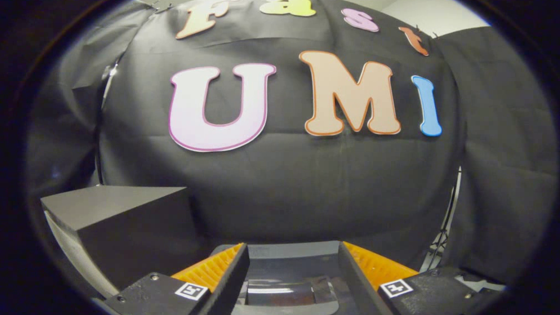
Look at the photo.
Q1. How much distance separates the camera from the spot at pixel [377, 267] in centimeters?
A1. 8 cm

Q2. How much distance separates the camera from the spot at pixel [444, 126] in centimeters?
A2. 31 cm

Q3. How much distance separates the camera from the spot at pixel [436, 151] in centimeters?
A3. 31 cm

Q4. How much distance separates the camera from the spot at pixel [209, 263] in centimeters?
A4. 10 cm

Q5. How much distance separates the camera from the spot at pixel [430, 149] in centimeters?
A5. 32 cm

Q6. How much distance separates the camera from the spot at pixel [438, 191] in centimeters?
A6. 32 cm

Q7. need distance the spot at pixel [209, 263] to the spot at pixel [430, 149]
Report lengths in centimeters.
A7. 46 cm

